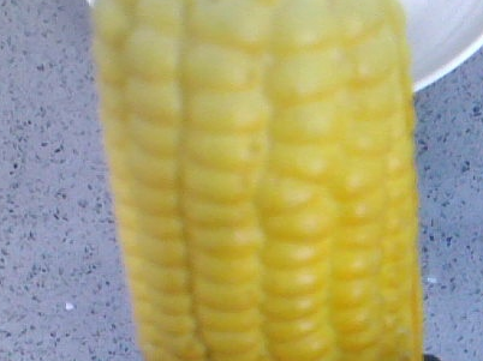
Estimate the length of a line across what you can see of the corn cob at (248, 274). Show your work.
Physical span ≈ 4.4 cm
Opposite edges: (129, 281), (418, 266)
Span in the image = √((418 − 129)² + (281 − 266)²) = 289 px
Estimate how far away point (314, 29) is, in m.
0.070
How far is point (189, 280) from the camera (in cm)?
8.1
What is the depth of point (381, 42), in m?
0.075
